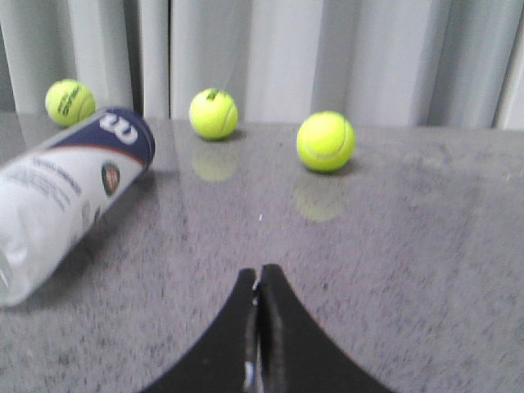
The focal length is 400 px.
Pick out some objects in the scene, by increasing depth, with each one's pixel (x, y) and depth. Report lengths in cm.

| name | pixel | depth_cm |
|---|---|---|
| white and blue bottle | [52, 193] | 27.2 |
| yellow tennis ball | [325, 141] | 44.4 |
| yellow tennis ball | [213, 113] | 54.5 |
| yellow tennis ball | [68, 102] | 57.7 |

